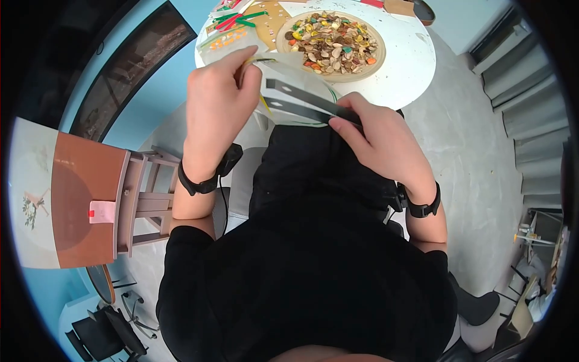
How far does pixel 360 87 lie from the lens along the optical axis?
0.40 m

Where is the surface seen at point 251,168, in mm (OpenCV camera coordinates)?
(-139, -49, 598)

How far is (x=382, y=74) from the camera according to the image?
0.40 m

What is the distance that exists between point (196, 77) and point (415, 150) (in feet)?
0.85

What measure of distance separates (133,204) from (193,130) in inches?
30.26

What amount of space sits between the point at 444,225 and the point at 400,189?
0.15 m

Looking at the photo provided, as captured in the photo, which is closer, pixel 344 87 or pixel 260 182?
pixel 344 87

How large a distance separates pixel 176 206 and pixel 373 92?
20.14 inches

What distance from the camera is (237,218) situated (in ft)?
2.06

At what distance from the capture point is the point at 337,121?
21.8 centimetres

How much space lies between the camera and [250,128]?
105.3 centimetres

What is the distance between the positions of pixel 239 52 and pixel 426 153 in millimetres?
1179

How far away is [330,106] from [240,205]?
1.571ft

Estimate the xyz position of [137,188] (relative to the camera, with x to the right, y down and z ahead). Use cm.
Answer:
(-69.4, 2.1, 60.6)

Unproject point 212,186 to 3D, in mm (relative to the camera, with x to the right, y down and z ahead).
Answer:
(-116, 4, 248)

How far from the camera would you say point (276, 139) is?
1.617ft

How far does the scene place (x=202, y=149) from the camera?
184 mm

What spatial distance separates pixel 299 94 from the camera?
240 mm

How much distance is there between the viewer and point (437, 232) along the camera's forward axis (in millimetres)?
265
